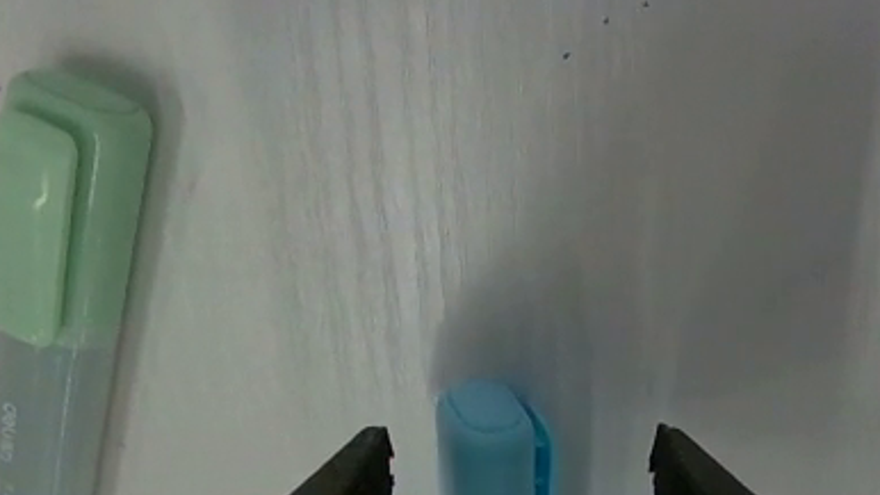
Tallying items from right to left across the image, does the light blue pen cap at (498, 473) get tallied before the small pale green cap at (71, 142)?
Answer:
yes
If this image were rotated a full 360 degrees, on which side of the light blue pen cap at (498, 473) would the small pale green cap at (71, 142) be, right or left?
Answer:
left
